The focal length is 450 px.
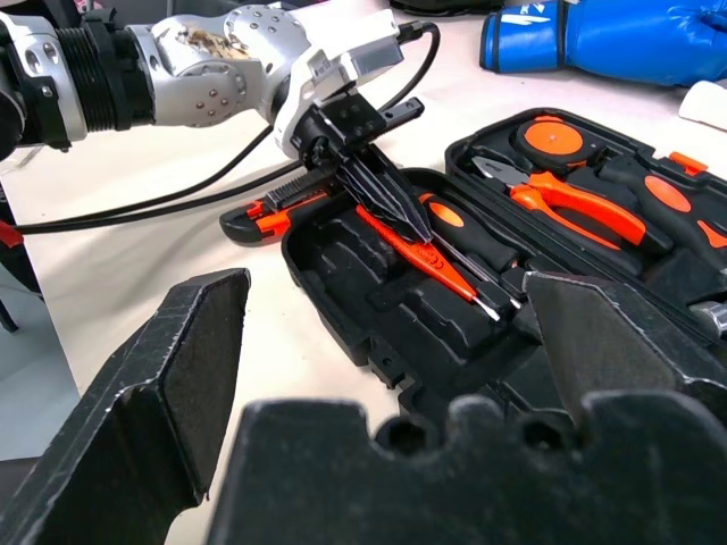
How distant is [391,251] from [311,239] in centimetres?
5.4

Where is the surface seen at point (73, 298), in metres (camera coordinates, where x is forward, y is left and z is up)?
(0.294, 0.188, -0.018)

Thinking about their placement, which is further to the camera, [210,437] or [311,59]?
[311,59]

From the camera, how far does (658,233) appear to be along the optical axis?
11.10 inches

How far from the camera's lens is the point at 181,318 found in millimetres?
68

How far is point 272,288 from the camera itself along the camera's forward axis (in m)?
0.293

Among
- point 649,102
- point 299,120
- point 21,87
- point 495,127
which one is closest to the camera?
point 21,87

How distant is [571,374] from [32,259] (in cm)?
36.2

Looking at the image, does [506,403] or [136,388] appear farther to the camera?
[506,403]

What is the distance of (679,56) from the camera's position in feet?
1.348

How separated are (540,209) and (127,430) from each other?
29.6 centimetres

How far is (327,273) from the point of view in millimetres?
289

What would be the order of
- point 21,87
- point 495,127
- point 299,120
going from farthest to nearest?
point 495,127
point 299,120
point 21,87

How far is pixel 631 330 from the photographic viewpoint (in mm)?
66

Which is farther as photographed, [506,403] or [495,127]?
[495,127]

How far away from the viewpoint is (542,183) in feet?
1.052

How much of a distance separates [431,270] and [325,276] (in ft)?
0.218

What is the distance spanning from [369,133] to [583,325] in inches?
8.56

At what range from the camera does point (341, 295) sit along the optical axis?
10.94 inches

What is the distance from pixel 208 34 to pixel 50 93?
9.2 centimetres

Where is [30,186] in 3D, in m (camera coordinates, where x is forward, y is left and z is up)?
(0.378, 0.279, 0.072)

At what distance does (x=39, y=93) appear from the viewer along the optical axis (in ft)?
0.729

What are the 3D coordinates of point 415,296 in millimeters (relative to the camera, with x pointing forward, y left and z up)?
(264, -33, -15)
